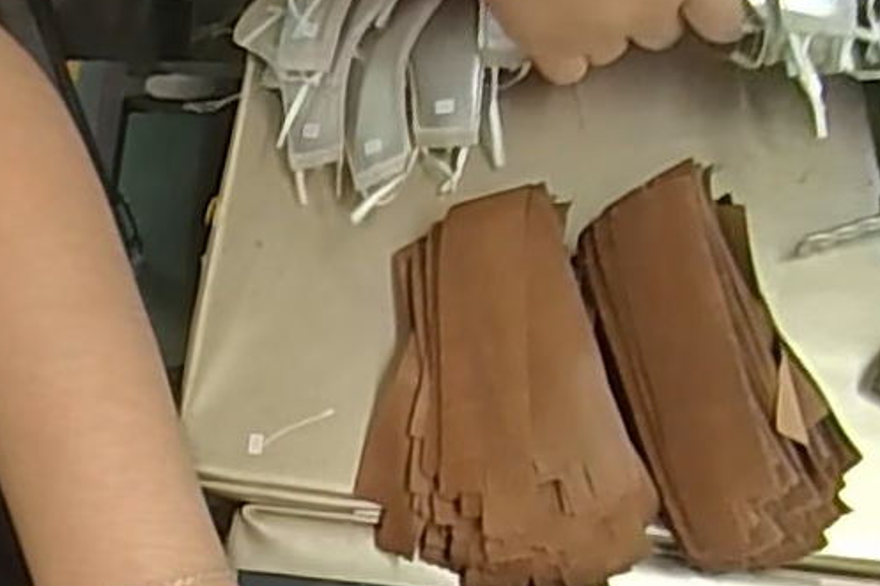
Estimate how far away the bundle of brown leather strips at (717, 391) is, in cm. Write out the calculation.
Opposite edges: (624, 194), (795, 563)
Physical size: about 14.1 cm
Size in pixels = sqrt((795 - 624)^2 + (563 - 194)^2) = 407 px
Focal length: about 1120 px
Distance from the camera = focal length * physical size / size in pixels = 1120 * 14.1 / 407 = 38.8 cm
